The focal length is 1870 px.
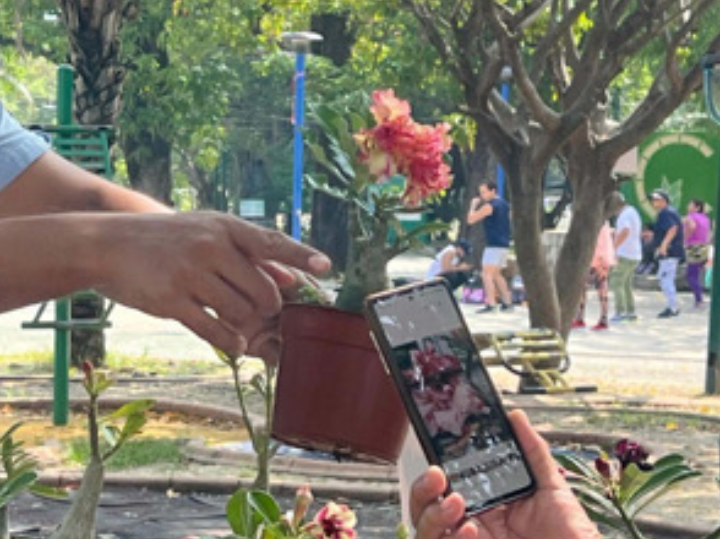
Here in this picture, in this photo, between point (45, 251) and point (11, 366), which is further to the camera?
point (11, 366)

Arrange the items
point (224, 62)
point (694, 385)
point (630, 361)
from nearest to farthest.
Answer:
point (694, 385) < point (630, 361) < point (224, 62)

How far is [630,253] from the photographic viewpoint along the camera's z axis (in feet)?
85.8

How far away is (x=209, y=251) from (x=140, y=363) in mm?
15633

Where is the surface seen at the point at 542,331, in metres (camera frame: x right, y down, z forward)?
(1.49, 0.51, 15.56)

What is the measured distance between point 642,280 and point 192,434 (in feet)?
85.4

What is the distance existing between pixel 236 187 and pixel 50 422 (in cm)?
4223

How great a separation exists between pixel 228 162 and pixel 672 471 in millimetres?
52278

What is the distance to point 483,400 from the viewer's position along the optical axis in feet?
6.79

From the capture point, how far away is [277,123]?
51091 millimetres

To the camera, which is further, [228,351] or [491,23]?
[491,23]

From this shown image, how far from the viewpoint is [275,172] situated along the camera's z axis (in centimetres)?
5140

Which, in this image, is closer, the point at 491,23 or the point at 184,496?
the point at 184,496

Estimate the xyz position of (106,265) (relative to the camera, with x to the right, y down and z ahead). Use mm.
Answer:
(-313, -5, 2298)

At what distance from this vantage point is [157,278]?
7.53 feet

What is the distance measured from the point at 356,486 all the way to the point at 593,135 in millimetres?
6654

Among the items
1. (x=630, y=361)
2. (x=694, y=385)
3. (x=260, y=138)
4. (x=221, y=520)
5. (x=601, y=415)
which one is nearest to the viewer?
(x=221, y=520)

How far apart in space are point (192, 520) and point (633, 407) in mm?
5873

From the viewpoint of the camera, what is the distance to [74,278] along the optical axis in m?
2.31

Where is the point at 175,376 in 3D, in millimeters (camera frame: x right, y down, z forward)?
(-1645, 949, 16623)

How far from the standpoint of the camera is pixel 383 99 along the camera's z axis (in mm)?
2551

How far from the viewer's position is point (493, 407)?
6.83 feet

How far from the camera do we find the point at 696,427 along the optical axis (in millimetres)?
13345
